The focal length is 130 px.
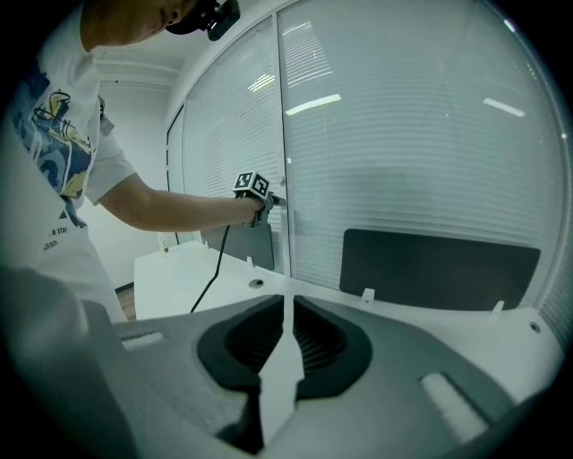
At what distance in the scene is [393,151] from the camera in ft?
0.964

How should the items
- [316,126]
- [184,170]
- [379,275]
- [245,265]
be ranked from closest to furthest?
[379,275] < [316,126] < [245,265] < [184,170]

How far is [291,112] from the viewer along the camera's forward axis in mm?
432

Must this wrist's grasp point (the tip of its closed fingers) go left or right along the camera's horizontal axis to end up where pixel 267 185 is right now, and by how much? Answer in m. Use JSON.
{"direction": "left", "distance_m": 0.051}

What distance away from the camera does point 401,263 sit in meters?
0.309

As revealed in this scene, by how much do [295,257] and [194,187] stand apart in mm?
1019

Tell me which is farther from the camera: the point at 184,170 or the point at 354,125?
the point at 184,170

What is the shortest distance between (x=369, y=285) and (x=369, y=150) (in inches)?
16.40

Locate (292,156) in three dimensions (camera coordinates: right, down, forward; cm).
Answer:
(2.0, -27.0, 47.7)

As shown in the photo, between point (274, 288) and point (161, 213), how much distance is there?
0.449m

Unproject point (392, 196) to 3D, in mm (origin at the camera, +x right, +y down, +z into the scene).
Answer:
(302, -89, 324)

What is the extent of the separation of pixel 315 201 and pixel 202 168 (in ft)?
2.908

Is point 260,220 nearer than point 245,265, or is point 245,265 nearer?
point 260,220

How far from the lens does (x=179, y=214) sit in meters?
0.233

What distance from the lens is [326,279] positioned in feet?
1.613

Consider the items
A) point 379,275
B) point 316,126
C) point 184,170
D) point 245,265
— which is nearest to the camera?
point 379,275

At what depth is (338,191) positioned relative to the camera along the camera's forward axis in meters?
0.414

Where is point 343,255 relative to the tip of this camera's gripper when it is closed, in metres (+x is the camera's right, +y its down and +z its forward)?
(0.186, 0.034, 0.301)

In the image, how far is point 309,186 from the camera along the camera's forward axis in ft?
1.538

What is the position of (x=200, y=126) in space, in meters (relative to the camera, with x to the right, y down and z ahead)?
(-0.669, -0.785, 0.800)

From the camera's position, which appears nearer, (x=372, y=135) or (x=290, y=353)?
(x=290, y=353)

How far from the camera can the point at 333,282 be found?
18.71 inches

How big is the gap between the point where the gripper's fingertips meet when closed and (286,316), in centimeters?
33.5

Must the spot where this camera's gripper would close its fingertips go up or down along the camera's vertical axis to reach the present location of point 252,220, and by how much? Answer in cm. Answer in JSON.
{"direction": "up", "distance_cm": 7.5}

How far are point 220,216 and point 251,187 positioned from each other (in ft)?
0.354

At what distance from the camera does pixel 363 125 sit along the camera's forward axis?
319 mm

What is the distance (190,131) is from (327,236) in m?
1.441
